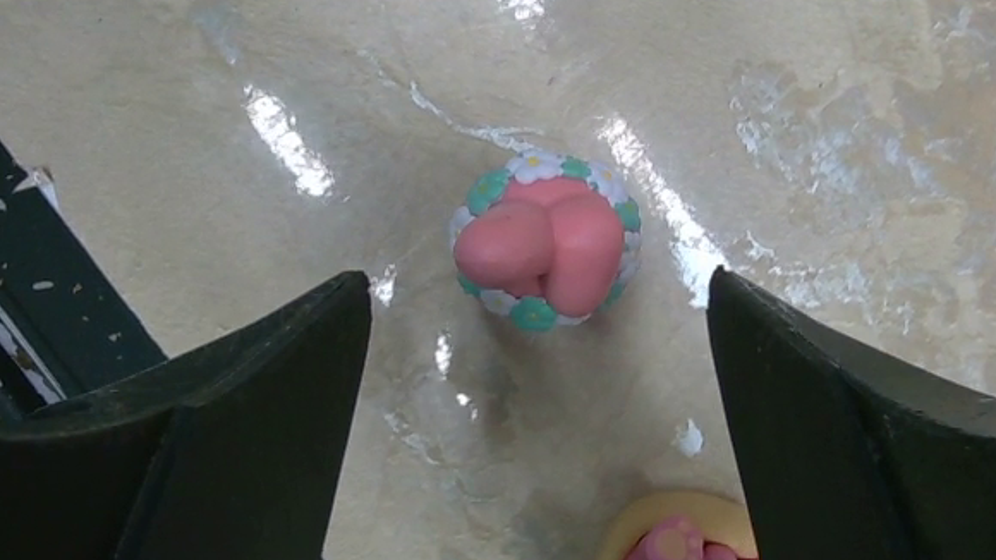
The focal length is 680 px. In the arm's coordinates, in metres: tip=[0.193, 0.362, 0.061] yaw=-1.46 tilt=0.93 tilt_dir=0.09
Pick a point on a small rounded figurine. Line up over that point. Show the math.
Small rounded figurine: at (546, 229)
Going straight down, the gripper lands at: (536, 285)
Error right in the image ≈ 0.002 m
Error up in the image ≈ 0.013 m
Image right, in the arm's axes = (cos(yaw), sin(yaw)) = (cos(-1.46), sin(-1.46)) = (0.111, -0.994)
Image up, in the arm's axes = (-sin(yaw), cos(yaw)) = (0.994, 0.111)
Move = error right · image right + error up · image up = 0.002 · (0.111, -0.994) + 0.013 · (0.994, 0.111) = (0.013, -0.001) m
New position = tip + move = (0.193, 0.362) + (0.013, -0.001) = (0.206, 0.361) m
Length of the move = √(0.013² + (-0.001)²) = 0.013 m
Lined up before the move (within 0.02 m)? 0.013 < 0.02, so yes
